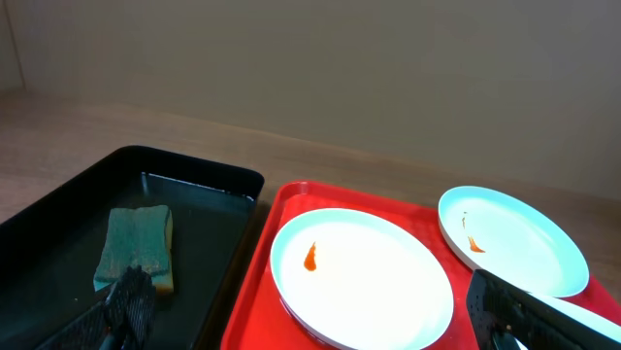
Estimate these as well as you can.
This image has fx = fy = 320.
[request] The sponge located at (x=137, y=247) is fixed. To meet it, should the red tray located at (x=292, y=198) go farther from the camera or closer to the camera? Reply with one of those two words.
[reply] Closer
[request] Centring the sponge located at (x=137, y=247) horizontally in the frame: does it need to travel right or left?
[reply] Right
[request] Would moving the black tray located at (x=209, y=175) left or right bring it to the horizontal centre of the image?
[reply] Right
